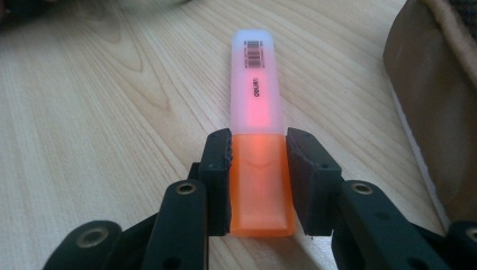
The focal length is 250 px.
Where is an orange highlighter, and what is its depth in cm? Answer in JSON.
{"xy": [260, 188], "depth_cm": 8.5}
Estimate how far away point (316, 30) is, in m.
0.166
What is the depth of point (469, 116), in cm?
8.9
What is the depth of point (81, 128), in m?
0.136
